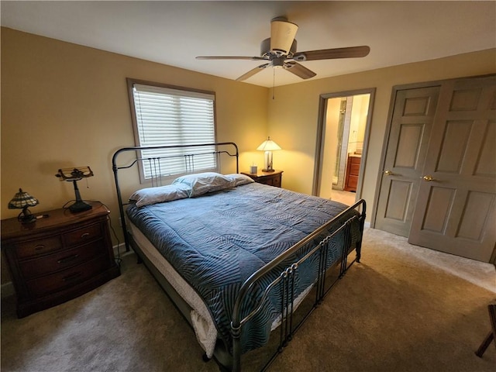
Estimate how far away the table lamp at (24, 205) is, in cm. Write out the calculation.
Opposite edges: (11, 199), (36, 218)
Physical size ≈ 28.1 cm
Size in pixels = √((36 - 11)² + (218 - 199)²) = 31 px
Focal length ≈ 210 px
Distance = focal length · physical size / size in pixels = 210 · 28.1 / 31 = 190.4 cm
